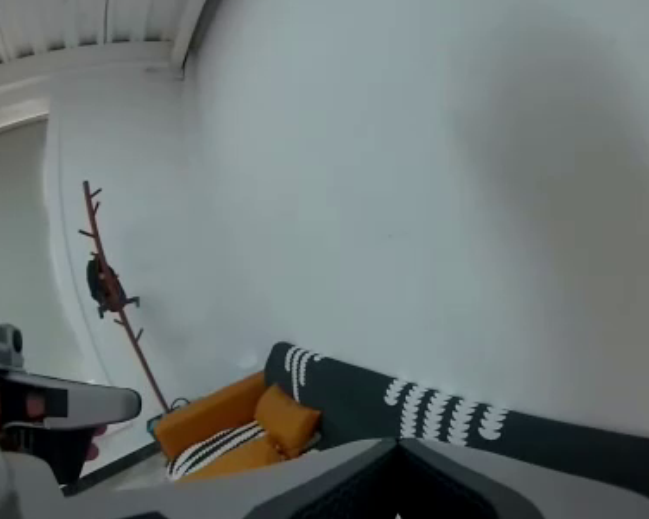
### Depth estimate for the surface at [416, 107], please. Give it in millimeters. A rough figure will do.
The scene depth at the surface at [416, 107] is 434 mm.

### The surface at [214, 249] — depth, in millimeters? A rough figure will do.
In camera coordinates, the surface at [214, 249] has a depth of 1561 mm.

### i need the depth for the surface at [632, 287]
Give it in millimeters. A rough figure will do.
From the lens, the surface at [632, 287] is about 180 mm away.

